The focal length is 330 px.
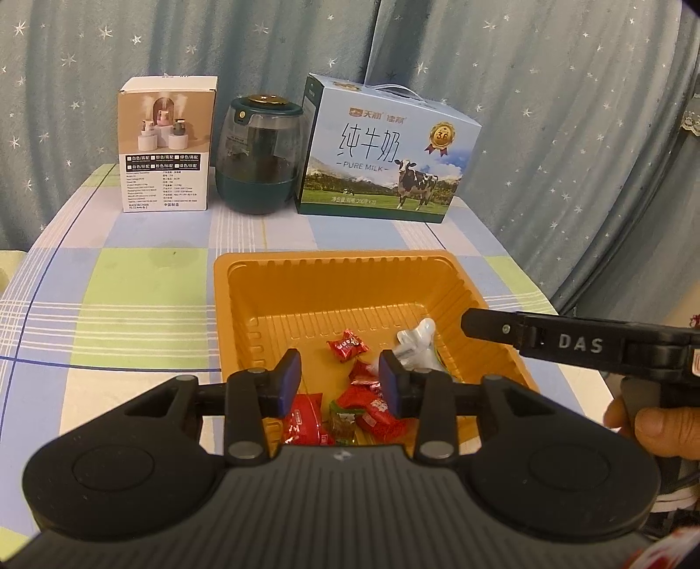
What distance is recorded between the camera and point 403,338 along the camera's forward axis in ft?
1.129

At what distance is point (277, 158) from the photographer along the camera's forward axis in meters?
0.411

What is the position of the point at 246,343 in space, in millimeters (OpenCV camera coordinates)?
(-89, 62, 293)

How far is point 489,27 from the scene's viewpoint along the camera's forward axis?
0.500 m

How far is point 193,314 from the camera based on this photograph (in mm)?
312

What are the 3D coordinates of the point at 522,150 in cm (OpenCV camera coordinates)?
(48.5, -33.9, 73.0)

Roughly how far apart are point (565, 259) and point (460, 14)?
94.4 cm

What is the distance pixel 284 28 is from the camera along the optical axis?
0.490 metres

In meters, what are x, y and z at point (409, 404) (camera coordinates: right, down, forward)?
(0.021, 0.039, 0.095)

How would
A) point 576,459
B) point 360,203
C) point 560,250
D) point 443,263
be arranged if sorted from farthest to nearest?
point 560,250, point 360,203, point 443,263, point 576,459

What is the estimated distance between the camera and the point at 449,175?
1.709ft

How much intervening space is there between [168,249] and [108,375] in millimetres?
185

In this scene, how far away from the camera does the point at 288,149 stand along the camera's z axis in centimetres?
41.3

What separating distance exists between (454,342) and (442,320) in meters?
0.032

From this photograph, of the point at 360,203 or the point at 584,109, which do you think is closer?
the point at 360,203

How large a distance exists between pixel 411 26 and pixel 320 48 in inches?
8.18

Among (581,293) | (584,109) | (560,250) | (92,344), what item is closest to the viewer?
(92,344)

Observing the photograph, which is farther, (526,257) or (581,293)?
(581,293)

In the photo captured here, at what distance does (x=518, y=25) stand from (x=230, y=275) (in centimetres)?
79.4

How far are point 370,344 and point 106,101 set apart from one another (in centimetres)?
65.6

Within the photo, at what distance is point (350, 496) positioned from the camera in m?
0.048

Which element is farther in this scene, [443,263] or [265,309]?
[443,263]

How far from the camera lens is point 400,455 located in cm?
5.9
